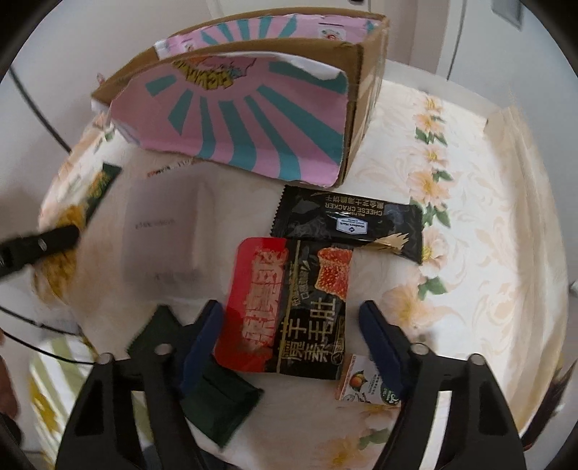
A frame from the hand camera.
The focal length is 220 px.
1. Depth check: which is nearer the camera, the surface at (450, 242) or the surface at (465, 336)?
The surface at (465, 336)
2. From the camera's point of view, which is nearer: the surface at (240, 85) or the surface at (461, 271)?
The surface at (240, 85)
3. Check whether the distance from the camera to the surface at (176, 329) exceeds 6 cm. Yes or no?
Yes
